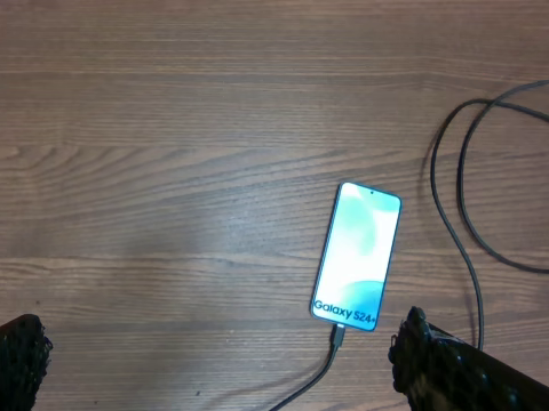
Operator: left/right distance from the fingertips to the phone at x=365, y=222
Report lengths in cm. Round it.
Robot: 16 right
Operator: With 20 cm more along my pointing direction, would I still be short of the phone at x=365, y=222? (yes/no)
Robot: Yes.
